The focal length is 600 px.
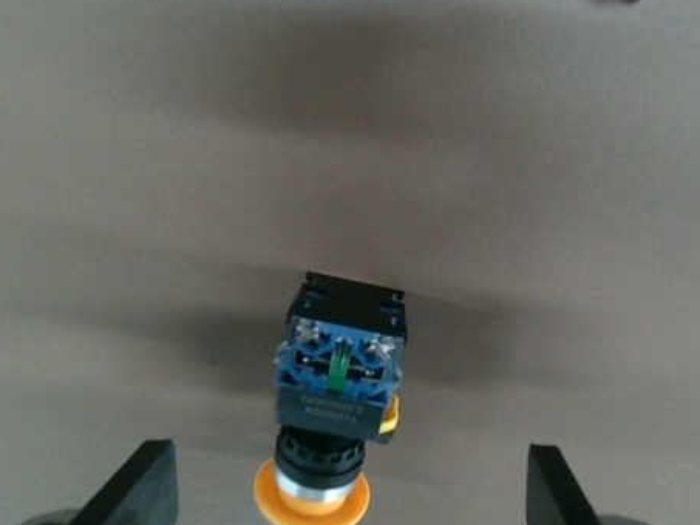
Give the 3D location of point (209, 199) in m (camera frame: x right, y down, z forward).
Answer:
(-0.043, -0.019, 0.187)

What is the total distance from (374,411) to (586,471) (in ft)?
0.321

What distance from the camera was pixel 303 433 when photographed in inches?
7.63

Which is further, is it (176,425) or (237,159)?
(176,425)

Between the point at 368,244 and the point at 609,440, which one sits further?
the point at 609,440

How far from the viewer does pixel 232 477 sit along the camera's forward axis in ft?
0.772

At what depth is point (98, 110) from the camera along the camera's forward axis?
177 millimetres

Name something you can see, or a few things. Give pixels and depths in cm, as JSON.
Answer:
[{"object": "yellow button", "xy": [339, 400], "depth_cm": 18.1}]

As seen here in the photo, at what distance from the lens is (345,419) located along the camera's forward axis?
0.184 meters

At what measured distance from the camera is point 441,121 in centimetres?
17.0

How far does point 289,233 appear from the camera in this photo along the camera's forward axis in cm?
19.0

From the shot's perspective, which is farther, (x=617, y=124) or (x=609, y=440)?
(x=609, y=440)

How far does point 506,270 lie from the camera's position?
190 millimetres

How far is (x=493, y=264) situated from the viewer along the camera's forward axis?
189 millimetres

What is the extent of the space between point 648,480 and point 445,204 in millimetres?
138

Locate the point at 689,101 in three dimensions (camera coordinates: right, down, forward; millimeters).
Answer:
(97, -46, 162)

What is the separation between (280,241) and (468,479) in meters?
0.117

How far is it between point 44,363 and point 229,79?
0.404ft
